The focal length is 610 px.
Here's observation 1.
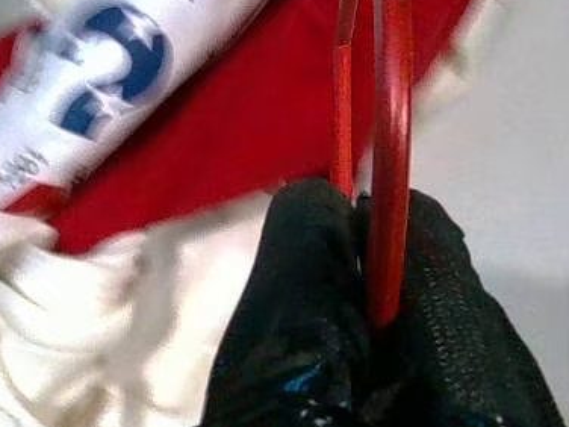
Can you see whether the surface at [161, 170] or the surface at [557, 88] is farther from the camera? surface at [557, 88]
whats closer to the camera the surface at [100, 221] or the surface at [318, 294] surface at [318, 294]
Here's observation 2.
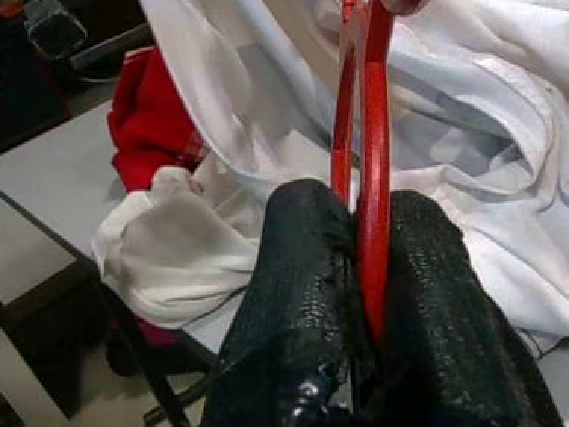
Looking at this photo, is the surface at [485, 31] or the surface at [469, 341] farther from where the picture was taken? surface at [485, 31]
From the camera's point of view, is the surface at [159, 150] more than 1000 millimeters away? No
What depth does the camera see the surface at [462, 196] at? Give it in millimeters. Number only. 262
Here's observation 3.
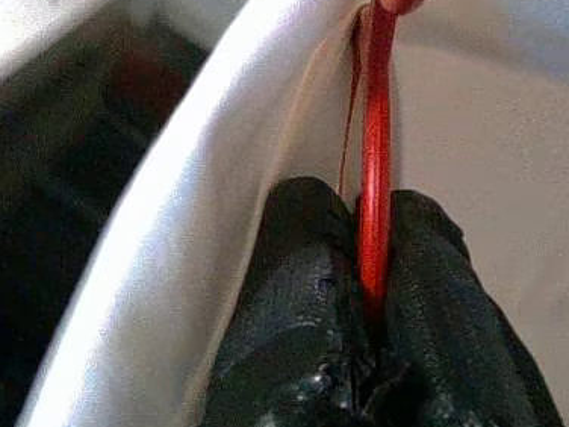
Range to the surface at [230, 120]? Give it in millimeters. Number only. 80
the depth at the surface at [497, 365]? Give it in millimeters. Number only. 63
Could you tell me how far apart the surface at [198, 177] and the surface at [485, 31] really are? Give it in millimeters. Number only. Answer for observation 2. 227
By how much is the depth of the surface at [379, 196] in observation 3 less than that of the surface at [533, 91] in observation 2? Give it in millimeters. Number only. 171
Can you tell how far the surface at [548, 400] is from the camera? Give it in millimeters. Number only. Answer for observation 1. 62
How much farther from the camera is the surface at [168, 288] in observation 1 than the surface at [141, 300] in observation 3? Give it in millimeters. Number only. 184
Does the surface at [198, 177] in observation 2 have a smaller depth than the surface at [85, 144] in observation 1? No
